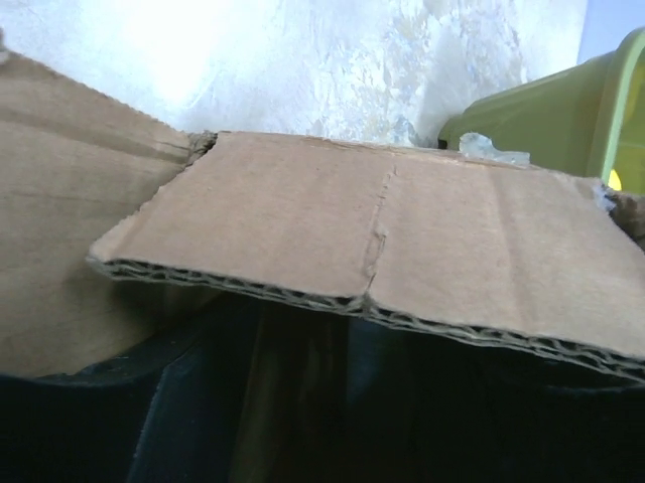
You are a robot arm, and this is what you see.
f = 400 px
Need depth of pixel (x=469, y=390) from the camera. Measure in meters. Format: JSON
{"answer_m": 0.078}
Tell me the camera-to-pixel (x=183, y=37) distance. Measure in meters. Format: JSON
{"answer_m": 0.259}
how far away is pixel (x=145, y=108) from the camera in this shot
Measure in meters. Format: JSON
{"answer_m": 0.249}
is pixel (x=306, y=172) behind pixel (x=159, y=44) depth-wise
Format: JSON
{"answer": false}
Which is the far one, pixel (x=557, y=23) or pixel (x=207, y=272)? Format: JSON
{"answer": "pixel (x=557, y=23)"}
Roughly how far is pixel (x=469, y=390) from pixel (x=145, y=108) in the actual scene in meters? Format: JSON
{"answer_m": 0.253}
